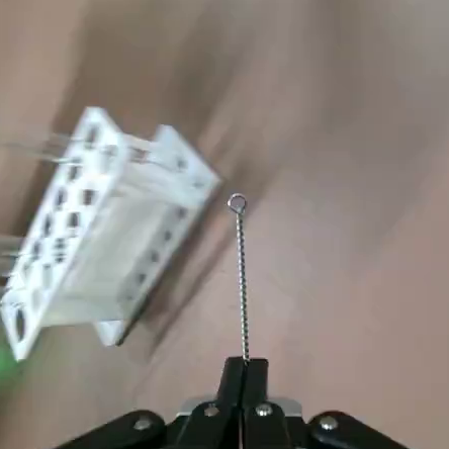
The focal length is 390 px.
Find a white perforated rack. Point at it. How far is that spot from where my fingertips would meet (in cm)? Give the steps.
Where the fingertips would meet: pixel (248, 376), depth ≈ 15.6 cm
White perforated rack: pixel (123, 199), depth ≈ 31.6 cm
Forward = object depth - fingertip depth = 31.6 - 15.6 = 16.0 cm
Right of the fingertips ≈ -11.0 cm
Down from the fingertips ≈ -8.7 cm
Straight-line distance = √(forward² + right² + down²) = √(16.0² + (-11.0)² + (-8.7)²) = 21.3 cm
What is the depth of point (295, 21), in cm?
31.6
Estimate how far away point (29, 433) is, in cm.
51.0
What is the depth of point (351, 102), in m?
0.279
